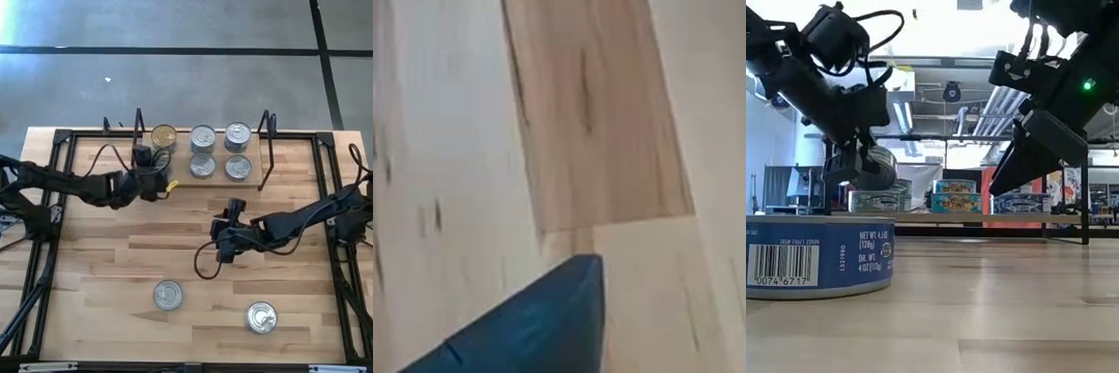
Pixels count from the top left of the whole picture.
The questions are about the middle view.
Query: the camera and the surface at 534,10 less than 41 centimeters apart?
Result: Yes
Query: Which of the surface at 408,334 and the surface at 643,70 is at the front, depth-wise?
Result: The surface at 408,334
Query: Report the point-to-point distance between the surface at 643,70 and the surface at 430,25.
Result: 5.8 centimeters
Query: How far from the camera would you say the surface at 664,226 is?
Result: 18.7 centimeters
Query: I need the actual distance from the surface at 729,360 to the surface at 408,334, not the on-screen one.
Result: 7.8 centimeters
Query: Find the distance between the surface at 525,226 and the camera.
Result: 17.9 centimeters
